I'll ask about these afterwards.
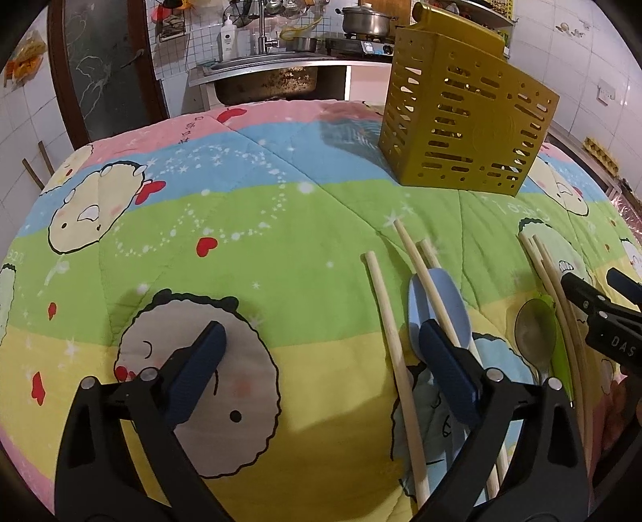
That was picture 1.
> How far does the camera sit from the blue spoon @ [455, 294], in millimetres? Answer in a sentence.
I'd estimate 118 millimetres.
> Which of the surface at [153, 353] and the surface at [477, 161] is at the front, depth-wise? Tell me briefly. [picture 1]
Should be the surface at [153, 353].
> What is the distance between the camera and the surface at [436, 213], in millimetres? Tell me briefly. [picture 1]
170 millimetres from the camera.
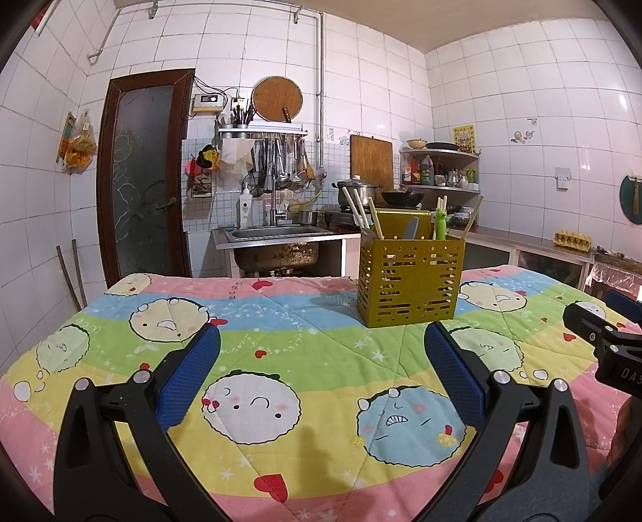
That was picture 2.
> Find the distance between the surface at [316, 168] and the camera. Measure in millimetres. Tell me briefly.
1675 millimetres or so.
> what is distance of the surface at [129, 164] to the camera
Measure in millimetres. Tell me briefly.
Looks like 1152 millimetres.
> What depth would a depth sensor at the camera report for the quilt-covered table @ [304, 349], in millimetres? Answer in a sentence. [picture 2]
Its depth is about 286 millimetres.
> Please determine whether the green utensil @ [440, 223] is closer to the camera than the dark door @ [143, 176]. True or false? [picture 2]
True.
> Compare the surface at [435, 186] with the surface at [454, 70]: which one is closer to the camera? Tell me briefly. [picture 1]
The surface at [454, 70], by the look of it.
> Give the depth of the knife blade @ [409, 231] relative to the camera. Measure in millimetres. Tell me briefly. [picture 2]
370 millimetres, roughly.
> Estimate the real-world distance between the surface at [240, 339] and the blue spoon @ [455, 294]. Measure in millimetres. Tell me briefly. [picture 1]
~112 millimetres
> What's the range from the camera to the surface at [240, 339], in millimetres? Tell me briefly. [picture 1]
About 110 millimetres.
